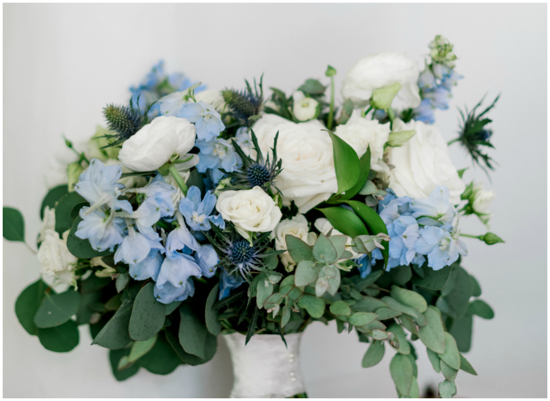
Side to side, the width of the white ribbon wrap is about 53 mm.
Side to side, the width of the spiky thistle head at (477, 134) is about 36 mm.
The distance from the camera to the white ribbon wrap is 392 mm.
The true length of the blue flower cluster at (144, 230), not its pixel size, is 101 mm.
